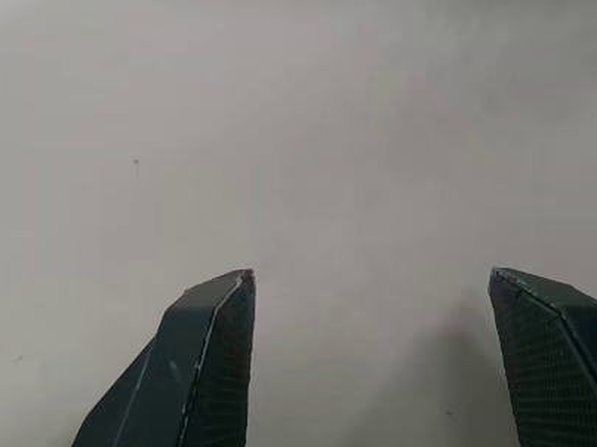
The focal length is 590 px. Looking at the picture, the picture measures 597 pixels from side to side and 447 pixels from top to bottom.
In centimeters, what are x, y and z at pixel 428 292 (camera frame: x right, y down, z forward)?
(2.5, 1.3, 11.1)

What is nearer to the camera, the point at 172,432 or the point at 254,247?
the point at 172,432

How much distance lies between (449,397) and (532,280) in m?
0.02

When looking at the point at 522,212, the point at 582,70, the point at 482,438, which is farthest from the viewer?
the point at 582,70

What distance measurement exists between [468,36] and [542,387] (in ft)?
0.37

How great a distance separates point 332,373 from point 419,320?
0.063ft

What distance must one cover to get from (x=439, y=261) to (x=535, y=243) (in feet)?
0.06

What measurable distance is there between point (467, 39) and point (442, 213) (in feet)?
0.22

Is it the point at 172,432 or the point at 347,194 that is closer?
the point at 172,432

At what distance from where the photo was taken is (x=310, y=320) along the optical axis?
11.3 cm

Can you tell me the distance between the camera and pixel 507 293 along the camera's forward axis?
0.333 ft

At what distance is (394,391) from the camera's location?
0.323 ft

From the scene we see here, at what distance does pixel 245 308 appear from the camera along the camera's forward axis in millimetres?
105

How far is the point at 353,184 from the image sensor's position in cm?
13.6

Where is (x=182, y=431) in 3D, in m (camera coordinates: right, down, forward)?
(-0.012, 0.022, 0.061)

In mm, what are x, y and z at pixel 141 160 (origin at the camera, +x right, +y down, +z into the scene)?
(-43, -17, 162)

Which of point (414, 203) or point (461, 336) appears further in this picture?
point (414, 203)

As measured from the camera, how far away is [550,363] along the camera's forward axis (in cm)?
7.9

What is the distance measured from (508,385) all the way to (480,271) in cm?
2.5

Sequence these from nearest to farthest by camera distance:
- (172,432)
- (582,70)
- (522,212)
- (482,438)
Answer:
(172,432) → (482,438) → (522,212) → (582,70)

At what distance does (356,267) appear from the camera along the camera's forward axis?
0.392 feet

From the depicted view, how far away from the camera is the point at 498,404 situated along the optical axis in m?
0.09

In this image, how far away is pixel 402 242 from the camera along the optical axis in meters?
0.12
